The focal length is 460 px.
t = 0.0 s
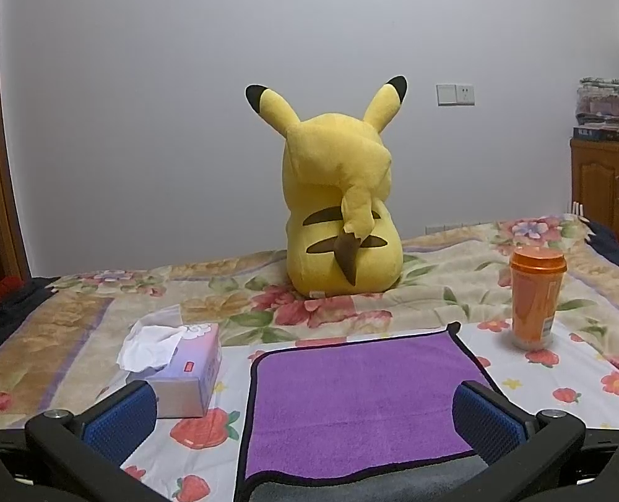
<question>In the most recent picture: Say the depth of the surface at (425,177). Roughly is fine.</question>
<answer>1891 mm</answer>
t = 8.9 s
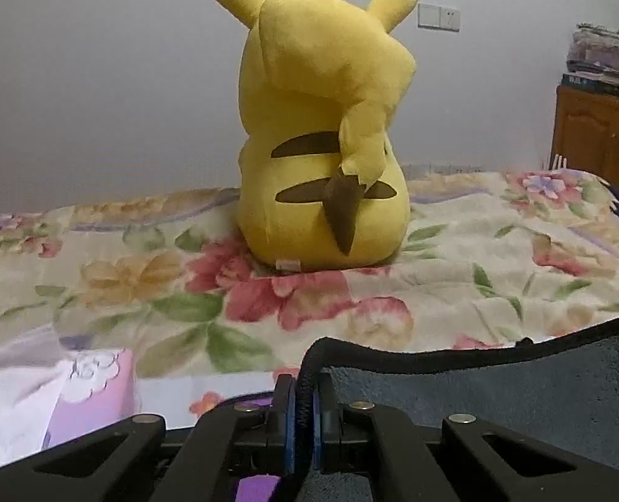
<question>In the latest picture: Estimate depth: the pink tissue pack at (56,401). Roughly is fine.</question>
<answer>238 mm</answer>
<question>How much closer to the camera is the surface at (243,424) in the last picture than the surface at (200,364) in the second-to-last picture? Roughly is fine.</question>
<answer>415 mm</answer>
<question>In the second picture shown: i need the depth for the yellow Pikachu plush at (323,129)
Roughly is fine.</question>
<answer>544 mm</answer>
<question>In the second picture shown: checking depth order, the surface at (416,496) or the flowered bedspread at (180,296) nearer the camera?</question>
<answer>the surface at (416,496)</answer>
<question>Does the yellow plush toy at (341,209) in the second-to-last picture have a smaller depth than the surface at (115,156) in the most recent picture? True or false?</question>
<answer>true</answer>
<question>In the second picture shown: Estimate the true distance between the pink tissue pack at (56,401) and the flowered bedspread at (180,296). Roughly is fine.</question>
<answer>283 mm</answer>
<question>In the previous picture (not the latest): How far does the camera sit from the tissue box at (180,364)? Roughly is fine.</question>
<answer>507 mm</answer>
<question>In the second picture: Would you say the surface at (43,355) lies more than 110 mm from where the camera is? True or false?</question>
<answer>true</answer>
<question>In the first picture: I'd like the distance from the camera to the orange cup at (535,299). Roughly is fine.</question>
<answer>556 mm</answer>
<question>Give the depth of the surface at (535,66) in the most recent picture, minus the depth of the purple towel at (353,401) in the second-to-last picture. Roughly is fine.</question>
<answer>1087 mm</answer>
